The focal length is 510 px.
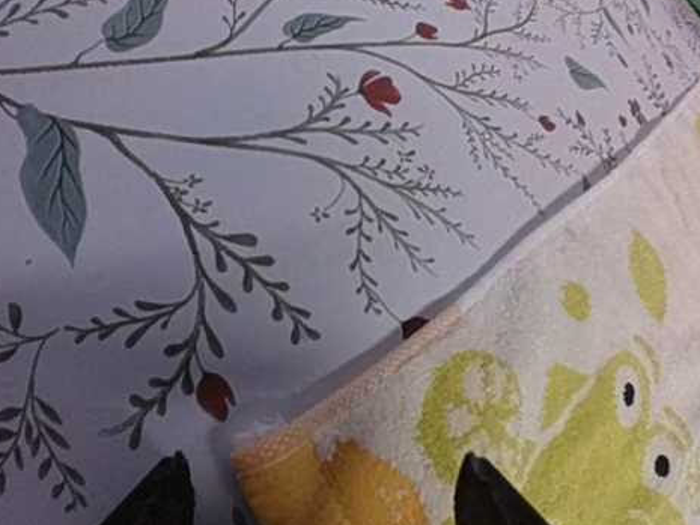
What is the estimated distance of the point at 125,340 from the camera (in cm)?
10.2

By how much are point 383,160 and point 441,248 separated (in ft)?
0.101

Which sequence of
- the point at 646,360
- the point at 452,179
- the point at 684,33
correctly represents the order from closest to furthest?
the point at 452,179, the point at 646,360, the point at 684,33

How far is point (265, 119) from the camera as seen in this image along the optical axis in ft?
0.433

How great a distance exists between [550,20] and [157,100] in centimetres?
19.9

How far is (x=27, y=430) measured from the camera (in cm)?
8.7

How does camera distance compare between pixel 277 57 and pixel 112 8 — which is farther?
pixel 277 57

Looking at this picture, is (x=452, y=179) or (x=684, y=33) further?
(x=684, y=33)

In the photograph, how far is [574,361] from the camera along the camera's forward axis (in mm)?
163

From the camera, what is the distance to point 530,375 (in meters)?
0.152

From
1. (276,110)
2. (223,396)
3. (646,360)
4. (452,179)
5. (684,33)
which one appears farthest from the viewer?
(684,33)

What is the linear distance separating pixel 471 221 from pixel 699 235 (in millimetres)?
176

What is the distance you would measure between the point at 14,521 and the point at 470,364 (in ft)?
0.396

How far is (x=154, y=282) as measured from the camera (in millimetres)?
108

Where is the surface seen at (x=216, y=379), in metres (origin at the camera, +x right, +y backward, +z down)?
(-0.029, -0.109, 0.026)

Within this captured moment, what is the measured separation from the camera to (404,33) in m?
0.168

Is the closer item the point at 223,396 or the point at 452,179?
the point at 223,396

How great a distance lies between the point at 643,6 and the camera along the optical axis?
311 millimetres

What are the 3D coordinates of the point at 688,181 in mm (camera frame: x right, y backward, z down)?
(197, -251, -43)

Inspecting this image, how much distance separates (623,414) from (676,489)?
0.056m

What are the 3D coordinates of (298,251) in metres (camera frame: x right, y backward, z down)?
(-0.013, -0.127, -0.003)

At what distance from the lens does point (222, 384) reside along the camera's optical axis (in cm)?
10.9

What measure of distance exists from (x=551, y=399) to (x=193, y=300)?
0.114 meters
